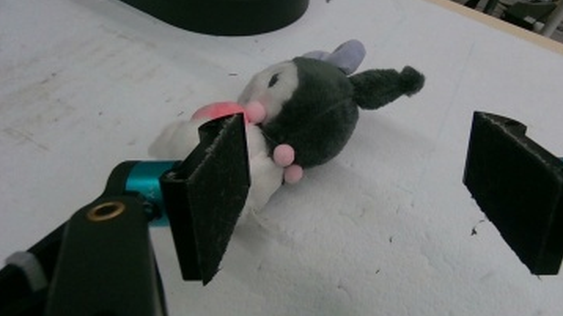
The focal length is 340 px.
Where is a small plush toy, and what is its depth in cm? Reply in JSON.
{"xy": [301, 99], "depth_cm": 15.4}
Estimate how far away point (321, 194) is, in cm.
19.0
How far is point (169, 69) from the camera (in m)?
0.23
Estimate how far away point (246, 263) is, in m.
0.16
